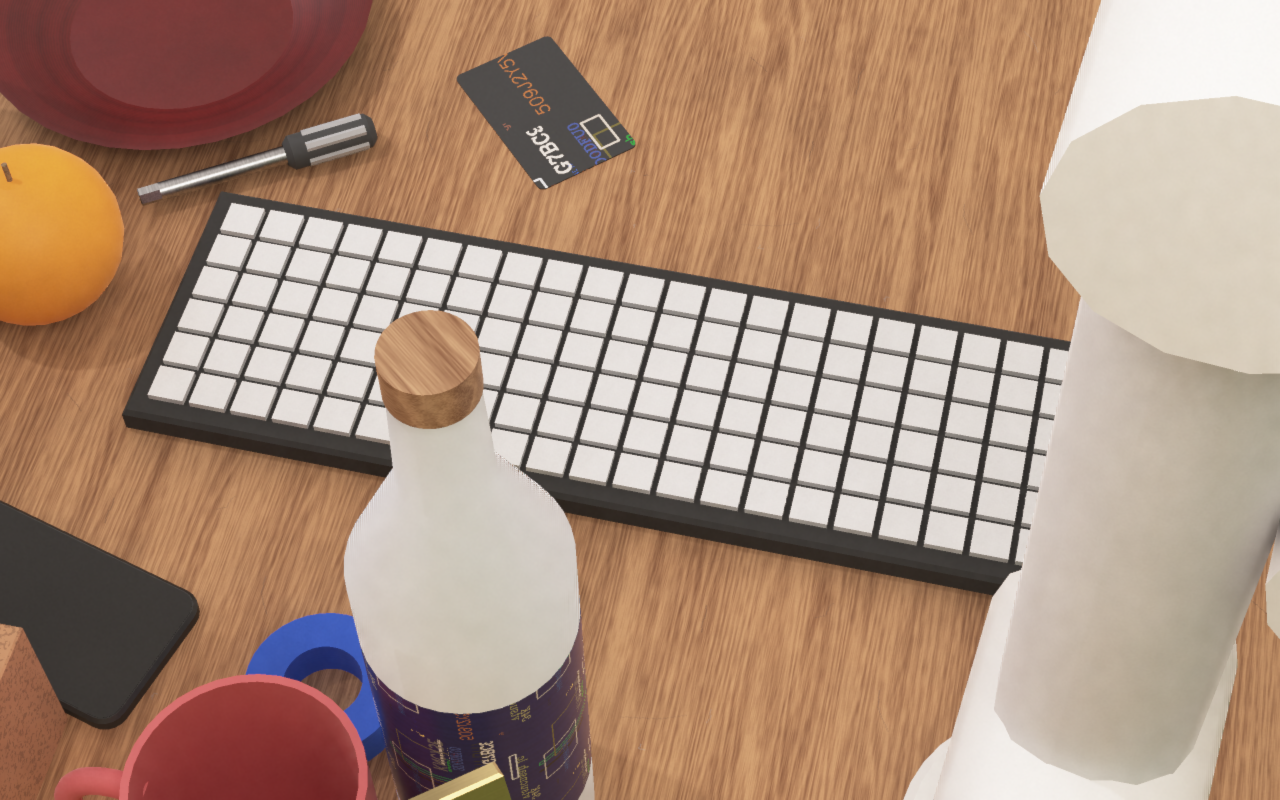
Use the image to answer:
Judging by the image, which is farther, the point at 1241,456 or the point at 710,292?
the point at 710,292

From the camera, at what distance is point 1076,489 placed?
0.604 m

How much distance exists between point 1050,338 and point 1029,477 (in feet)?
0.253

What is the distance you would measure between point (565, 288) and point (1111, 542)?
0.444m

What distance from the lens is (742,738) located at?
90.0cm

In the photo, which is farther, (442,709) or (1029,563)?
(442,709)

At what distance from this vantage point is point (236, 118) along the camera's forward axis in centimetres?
107.3

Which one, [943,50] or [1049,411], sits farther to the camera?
[943,50]

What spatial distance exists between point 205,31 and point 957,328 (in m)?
0.409

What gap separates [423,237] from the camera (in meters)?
1.032

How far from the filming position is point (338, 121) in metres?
1.068

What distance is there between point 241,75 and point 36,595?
0.986 ft

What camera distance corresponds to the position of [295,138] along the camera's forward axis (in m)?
1.063

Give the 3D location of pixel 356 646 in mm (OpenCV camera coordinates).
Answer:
(-114, 99, 905)

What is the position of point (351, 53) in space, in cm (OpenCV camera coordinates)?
(-14.0, -16.8, 108.7)

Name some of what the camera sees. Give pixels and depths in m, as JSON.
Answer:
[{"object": "screwdriver", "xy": [290, 153], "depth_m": 1.062}, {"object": "card", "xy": [545, 112], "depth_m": 1.092}]

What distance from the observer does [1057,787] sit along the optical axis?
2.336 ft

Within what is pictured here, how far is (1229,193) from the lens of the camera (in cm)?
46.3
